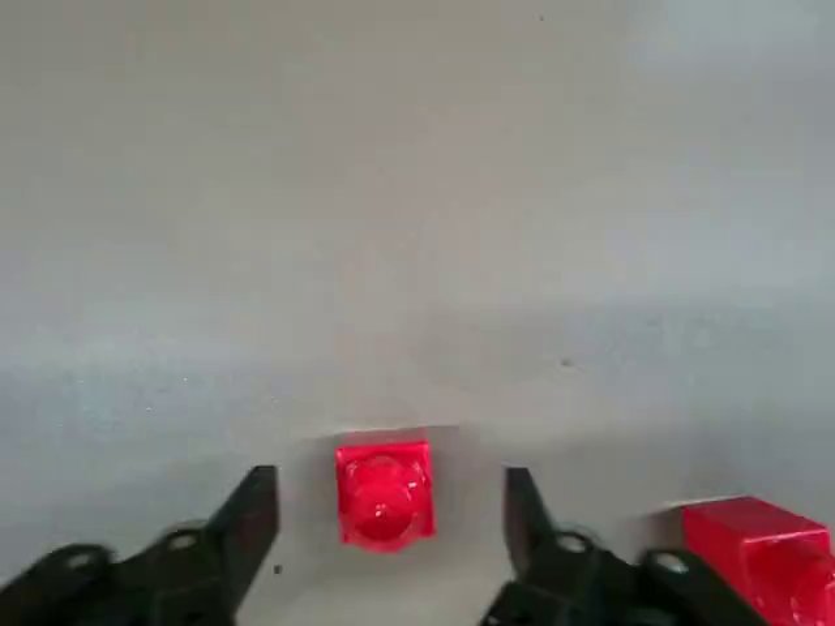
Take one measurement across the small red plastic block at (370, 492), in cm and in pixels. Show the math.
Real span ≈ 3.2 cm
Opposite edges: (337, 494), (432, 489)
Span in the image = sqrt((432 - 337)^2 + (494 - 489)^2) = 95 px
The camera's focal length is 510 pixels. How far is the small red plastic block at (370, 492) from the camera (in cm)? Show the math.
Distance from the camera = focal length * real span / span in the image = 510 * 3.2 / 95 = 17.2 cm
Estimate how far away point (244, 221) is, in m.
0.211
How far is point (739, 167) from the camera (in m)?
0.220
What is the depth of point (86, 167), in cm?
21.2
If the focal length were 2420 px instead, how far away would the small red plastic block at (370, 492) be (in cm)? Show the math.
Distance from the camera = focal length * real span / span in the image = 2420 * 3.2 / 95 = 81.5 cm
